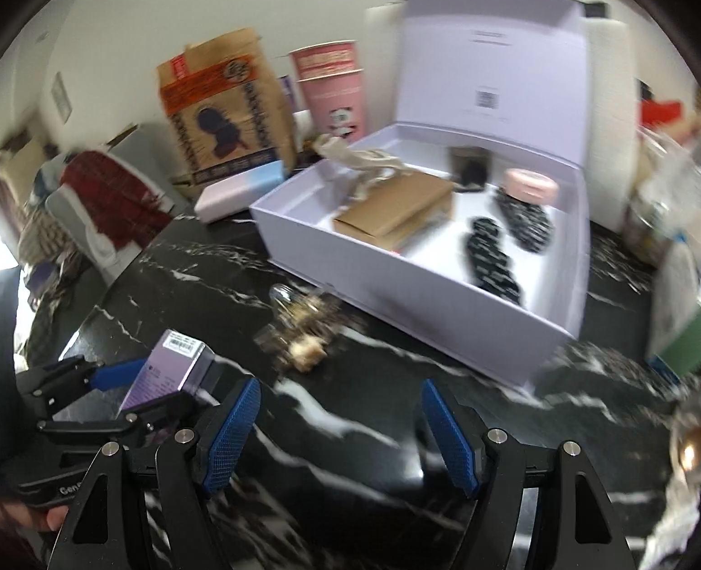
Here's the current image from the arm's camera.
The spot at x=506, y=183 lies at roughly 0.214m from the camera.
The distance separating the black marble-pattern table seen at x=347, y=470 and the spot at x=320, y=107 is roughly 0.371m.
Comparing the black marble-pattern table seen at x=347, y=470 with the spot at x=301, y=206, the object at greater depth is the spot at x=301, y=206.
Seen from the camera, the spot at x=413, y=177 lies at a depth of 0.224m.
The scene depth at the spot at x=320, y=107 is 0.303m.
The spot at x=553, y=332 has a depth from the camera of 0.093m.
Of the two, the spot at x=346, y=302 and the spot at x=335, y=467, the one nearest the camera is the spot at x=335, y=467.
